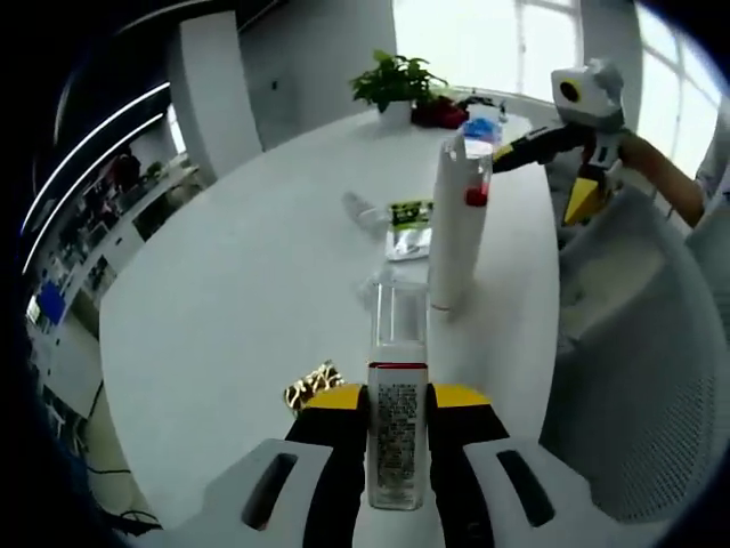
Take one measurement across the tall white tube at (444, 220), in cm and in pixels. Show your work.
Physical size ≈ 1.9 cm
Endpoints: (432, 220), (460, 222)
Size in the image = sqrt((460 - 432)^2 + (222 - 220)^2) = 28 px
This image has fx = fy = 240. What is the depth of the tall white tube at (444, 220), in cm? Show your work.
Depth = focal length * physical size / size in the image = 240 * 1.9 / 28 = 16.3 cm
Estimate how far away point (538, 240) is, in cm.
32.4
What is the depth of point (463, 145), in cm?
13.2
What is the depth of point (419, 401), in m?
0.100
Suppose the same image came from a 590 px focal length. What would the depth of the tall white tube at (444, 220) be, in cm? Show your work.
Depth = focal length * physical size / size in the image = 590 * 1.9 / 28 = 40.0 cm
